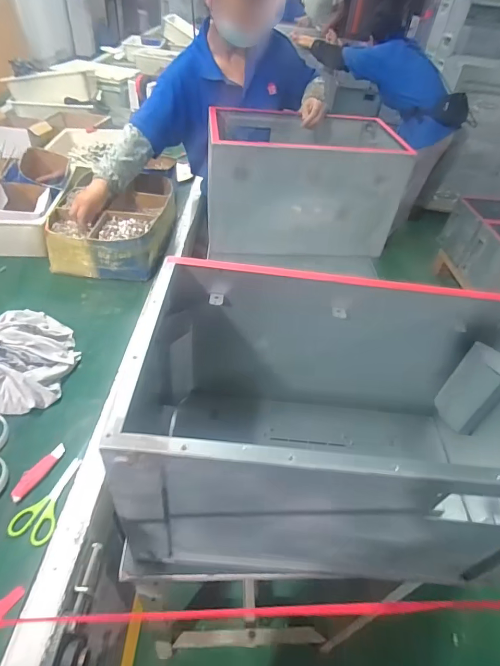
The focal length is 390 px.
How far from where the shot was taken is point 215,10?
103.9 cm

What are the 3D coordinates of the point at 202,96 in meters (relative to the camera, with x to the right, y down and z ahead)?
(-0.140, -0.701, 1.145)

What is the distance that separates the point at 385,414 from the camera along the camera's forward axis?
0.84 metres

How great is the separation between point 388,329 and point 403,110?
1916 millimetres

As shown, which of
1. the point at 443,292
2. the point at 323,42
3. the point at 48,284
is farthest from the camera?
the point at 323,42

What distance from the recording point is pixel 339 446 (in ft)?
2.31

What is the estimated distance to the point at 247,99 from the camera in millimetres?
1142

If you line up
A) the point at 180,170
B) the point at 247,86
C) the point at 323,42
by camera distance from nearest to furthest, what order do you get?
the point at 247,86
the point at 180,170
the point at 323,42

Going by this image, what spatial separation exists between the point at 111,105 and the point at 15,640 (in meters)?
2.16

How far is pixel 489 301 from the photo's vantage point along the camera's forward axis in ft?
2.06

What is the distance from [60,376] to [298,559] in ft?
1.74

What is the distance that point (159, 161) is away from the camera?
1290mm

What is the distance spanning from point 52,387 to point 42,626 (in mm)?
377

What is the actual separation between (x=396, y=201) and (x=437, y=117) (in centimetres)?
140.2

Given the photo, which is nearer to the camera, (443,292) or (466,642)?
(443,292)

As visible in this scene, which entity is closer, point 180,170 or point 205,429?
point 205,429

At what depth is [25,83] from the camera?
5.435ft

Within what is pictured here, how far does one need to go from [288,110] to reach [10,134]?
101.4 cm

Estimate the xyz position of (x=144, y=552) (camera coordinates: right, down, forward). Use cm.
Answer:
(-14.2, 29.6, 52.1)

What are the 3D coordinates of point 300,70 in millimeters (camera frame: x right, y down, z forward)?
(160, -827, 1217)

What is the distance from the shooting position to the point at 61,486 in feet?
1.99

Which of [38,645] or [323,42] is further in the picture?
[323,42]

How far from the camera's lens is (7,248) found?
3.328 ft
